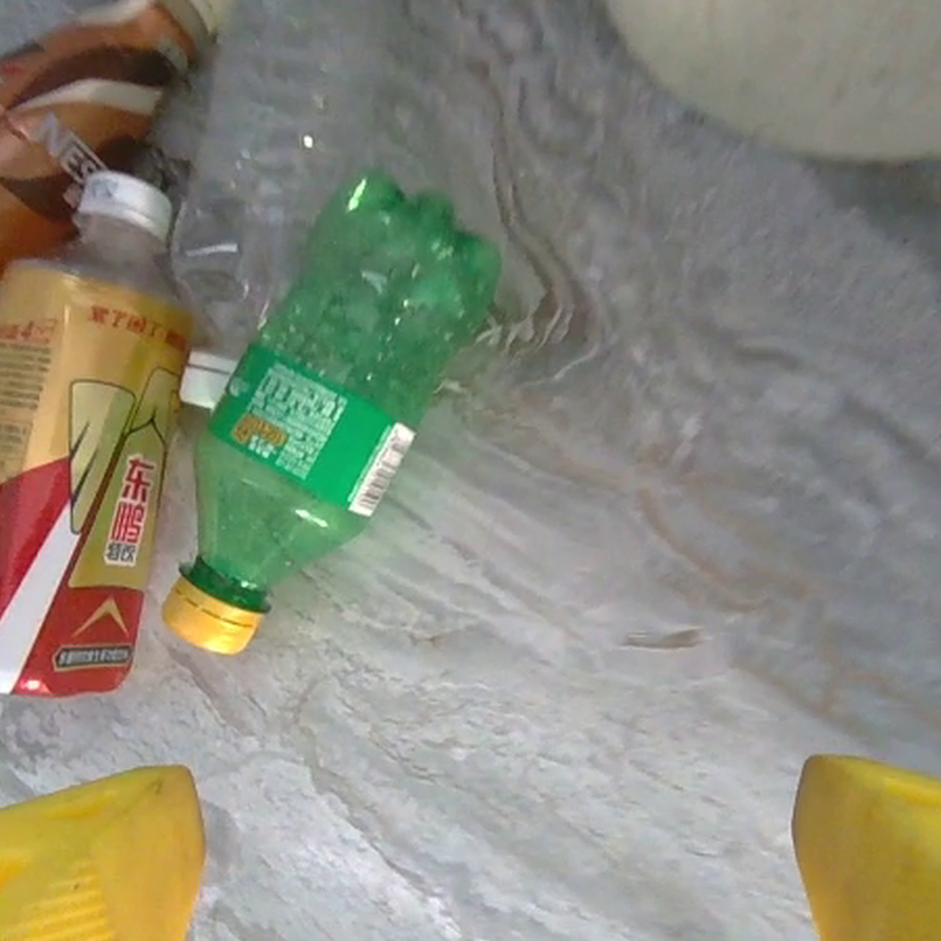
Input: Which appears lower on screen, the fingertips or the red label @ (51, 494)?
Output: The fingertips
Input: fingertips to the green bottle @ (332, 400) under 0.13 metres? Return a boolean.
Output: False
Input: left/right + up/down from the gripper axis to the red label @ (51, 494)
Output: Left: 0.141 metres, then down: 0.038 metres
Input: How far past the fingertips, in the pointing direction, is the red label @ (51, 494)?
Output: 0.165 metres
